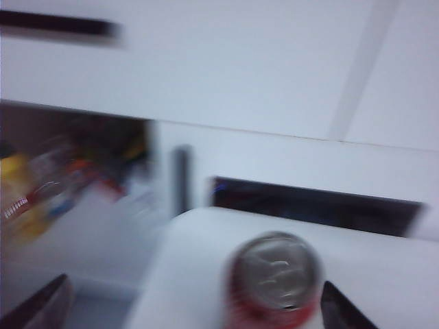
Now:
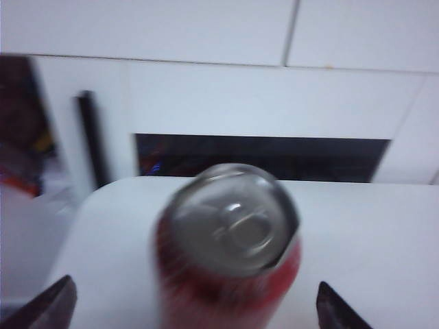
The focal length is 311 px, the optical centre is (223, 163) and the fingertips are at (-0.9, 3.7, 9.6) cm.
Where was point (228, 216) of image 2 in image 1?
[274, 268]
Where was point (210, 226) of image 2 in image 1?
[262, 273]
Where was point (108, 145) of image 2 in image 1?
[195, 182]
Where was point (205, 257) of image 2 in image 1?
[257, 293]
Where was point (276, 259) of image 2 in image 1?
[302, 301]
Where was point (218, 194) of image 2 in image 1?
[269, 251]
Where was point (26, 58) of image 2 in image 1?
[149, 120]
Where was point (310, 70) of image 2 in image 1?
[359, 145]
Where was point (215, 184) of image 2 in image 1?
[270, 245]
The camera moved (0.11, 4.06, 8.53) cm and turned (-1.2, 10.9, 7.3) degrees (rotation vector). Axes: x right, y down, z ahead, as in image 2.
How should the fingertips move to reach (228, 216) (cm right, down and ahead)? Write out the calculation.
In image 1: (274, 268)
Lens distortion: small
With the camera's turn undone = (274, 268) rotated by (1.2, -10.9, -7.3) degrees = (227, 256)
Parallax in y = 256 - 216 = 40 px
Pixels from centre = 256 - 163 = 93 px
Depth = (focal length * move down - pixels from centre * move ahead) / parallax = (311 * 4.06 - 93 * 8.53) / 40 = (1262.66 - 793.29) / 40 = 469.37 / 40 = 11.7 cm
Right of the camera = (x - centre x) * depth / focal length = (228 - 223) * 11.7 / 311 = 0.2 cm
Down from the camera = (y - centre y) * depth / focal length = (216 - 163) * 11.7 / 311 = 2.0 cm
From the fingertips = (right, down, depth) - fingertips = (0.2, 2.0, 11.7) - (-0.9, 3.7, 9.6) = (1.1, -1.7, 2.1) cm
Between the fingers? no
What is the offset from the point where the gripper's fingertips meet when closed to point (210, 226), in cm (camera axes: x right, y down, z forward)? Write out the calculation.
In image 1: (262, 273)
Lens distortion: small
With the camera's turn undone = (262, 273) rotated by (1.2, -10.9, -7.3) degrees = (216, 263)
Parallax in y = 263 - 226 = 37 px
Pixels from centre = 263 - 163 = 100 px
Depth = (focal length * move down - pixels from centre * move ahead) / parallax = (311 * 4.06 - 100 * 8.53) / 37 = (1262.66 - 853) / 37 = 409.66 / 37 = 11.1 cm
Right of the camera = (x - centre x) * depth / focal length = (210 - 223) * 11.1 / 311 = -0.5 cm
Down from the camera = (y - centre y) * depth / focal length = (226 - 163) * 11.1 / 311 = 2.2 cm
From the fingertips = (right, down, depth) - fingertips = (-0.5, 2.2, 11.1) - (-0.9, 3.7, 9.6) = (0.4, -1.5, 1.5) cm
Between the fingers? no
